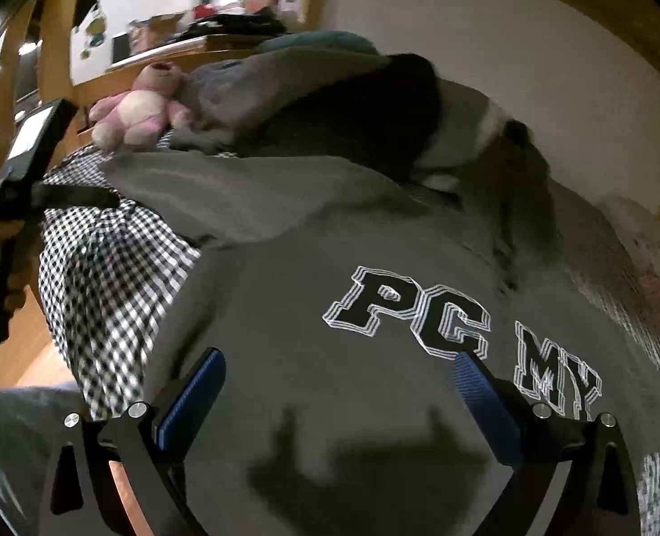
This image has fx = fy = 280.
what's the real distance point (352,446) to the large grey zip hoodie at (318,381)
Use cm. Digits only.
6.1
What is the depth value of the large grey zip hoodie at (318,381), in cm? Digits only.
21.3
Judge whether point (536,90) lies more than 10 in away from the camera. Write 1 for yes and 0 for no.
1
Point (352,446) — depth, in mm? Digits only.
180
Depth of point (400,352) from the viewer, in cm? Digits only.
23.3
